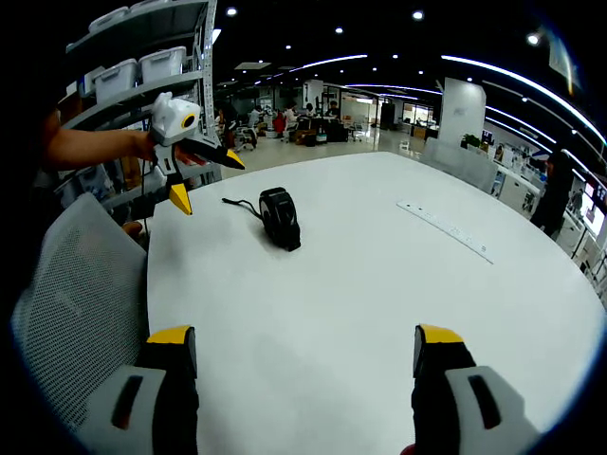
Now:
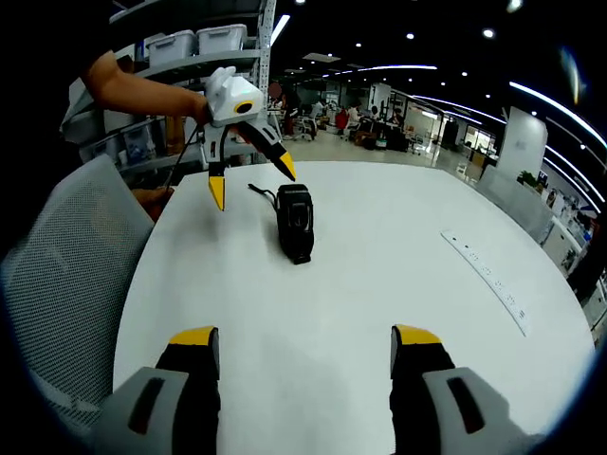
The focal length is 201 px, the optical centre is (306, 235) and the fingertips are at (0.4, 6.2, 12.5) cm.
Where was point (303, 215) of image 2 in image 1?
[290, 210]
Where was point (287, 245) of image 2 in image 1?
[279, 238]
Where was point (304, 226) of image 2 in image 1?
[291, 219]
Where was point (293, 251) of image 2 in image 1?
[286, 242]
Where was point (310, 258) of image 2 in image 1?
[300, 243]
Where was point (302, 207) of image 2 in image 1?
[286, 204]
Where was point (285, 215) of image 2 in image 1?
[274, 214]
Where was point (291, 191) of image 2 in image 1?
[274, 194]
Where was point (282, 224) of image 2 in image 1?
[269, 223]
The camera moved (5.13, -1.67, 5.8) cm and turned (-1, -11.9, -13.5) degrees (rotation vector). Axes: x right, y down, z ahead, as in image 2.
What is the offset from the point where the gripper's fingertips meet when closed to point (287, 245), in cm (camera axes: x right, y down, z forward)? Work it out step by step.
In image 1: (279, 238)
Lens distortion: small
With the camera's turn undone = (279, 238) rotated by (1, 11.9, 13.5) degrees = (321, 233)
Parallax in x = 321 - 287 = 34 px
Pixels from centre = 321 - 306 = 15 px
Depth = (focal length * move right - pixels from centre * move ahead) / parallax = (201 * 5.13 - 15 * 5.8) / 34 = (1031.13 - 87) / 34 = 944.13 / 34 = 27.8 cm
Right of the camera = (x - centre x) * depth / focal length = (287 - 306) * 27.8 / 201 = -2.6 cm
Down from the camera = (y - centre y) * depth / focal length = (245 - 235) * 27.8 / 201 = 1.4 cm
Offset = (right, down, depth) - fingertips = (-2.6, 1.4, 27.8) - (0.4, 6.2, 12.5) = (-3.0, -4.8, 15.3) cm
Is that point where the fingertips would close? no
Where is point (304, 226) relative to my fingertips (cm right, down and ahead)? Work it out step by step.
In image 1: (291, 219)
Lens distortion: small
With the camera's turn undone = (291, 219) rotated by (1, 11.9, 13.5) degrees = (337, 217)
Parallax in x = 337 - 304 = 33 px
Pixels from centre = 337 - 306 = 31 px
Depth = (focal length * move right - pixels from centre * move ahead) / parallax = (201 * 5.13 - 31 * 5.8) / 33 = (1031.13 - 179.8) / 33 = 851.33 / 33 = 25.8 cm
Right of the camera = (x - centre x) * depth / focal length = (304 - 306) * 25.8 / 201 = -0.3 cm
Down from the camera = (y - centre y) * depth / focal length = (226 - 235) * 25.8 / 201 = -1.2 cm
Offset = (right, down, depth) - fingertips = (-0.3, -1.2, 25.8) - (0.4, 6.2, 12.5) = (-0.7, -7.4, 13.3) cm
Is that point where the fingertips would close? no
